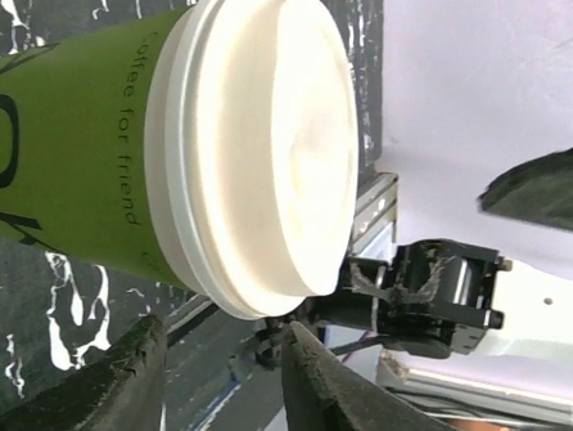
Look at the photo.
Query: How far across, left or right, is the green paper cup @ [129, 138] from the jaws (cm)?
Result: 2.0cm left
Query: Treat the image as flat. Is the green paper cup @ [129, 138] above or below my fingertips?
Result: above
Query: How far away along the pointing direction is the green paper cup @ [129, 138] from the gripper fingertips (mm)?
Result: 20mm
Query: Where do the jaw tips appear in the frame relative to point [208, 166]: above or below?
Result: below
